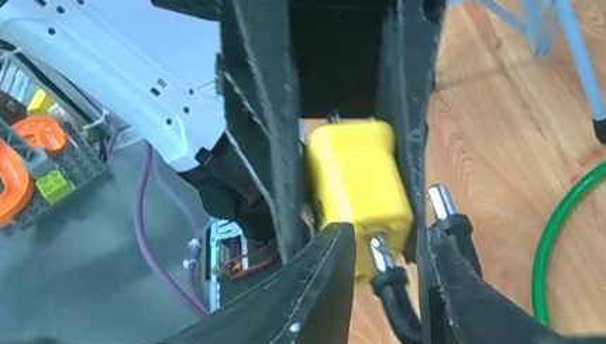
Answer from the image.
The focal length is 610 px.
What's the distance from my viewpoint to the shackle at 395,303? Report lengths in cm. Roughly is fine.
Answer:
Roughly 16 cm.
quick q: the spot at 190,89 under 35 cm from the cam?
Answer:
No.
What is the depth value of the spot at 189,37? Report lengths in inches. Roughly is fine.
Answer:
Estimated at 22 in.
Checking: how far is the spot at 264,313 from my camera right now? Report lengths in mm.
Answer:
It's roughly 91 mm from the lens.
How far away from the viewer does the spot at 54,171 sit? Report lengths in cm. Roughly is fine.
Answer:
87 cm, roughly.
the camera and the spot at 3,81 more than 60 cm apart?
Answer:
Yes.
